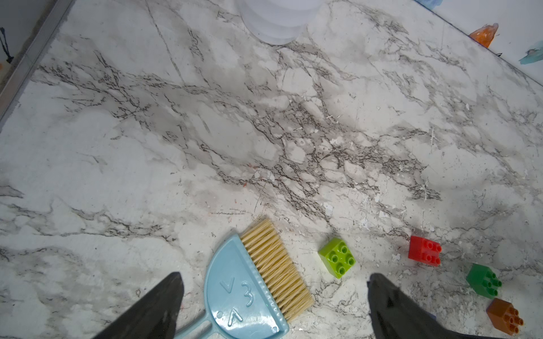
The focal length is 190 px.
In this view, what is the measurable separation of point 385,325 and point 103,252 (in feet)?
0.81

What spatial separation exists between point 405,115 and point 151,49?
375 mm

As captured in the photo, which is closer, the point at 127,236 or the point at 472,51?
the point at 127,236

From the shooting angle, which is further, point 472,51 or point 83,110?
point 472,51

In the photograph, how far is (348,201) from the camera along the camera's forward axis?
0.27 meters

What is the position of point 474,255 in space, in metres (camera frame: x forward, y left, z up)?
(0.312, -0.330, -0.128)

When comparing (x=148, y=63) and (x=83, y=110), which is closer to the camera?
(x=83, y=110)

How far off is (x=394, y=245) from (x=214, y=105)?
31.0 cm

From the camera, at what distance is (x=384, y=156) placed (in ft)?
0.96

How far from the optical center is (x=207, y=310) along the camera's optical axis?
0.20 metres

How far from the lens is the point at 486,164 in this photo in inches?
13.62

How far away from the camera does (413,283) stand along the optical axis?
0.28 meters

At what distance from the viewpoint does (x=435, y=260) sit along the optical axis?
0.26 meters

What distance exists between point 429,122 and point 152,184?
42.4 centimetres

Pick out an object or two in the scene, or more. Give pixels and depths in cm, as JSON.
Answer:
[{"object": "green brick", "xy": [484, 280], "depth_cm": 28.8}, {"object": "hand brush", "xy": [243, 293], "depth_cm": 21.5}]

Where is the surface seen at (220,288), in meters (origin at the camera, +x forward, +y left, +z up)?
(0.210, 0.059, -0.120)

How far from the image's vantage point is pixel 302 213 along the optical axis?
24.9 centimetres

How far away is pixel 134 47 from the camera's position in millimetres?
223
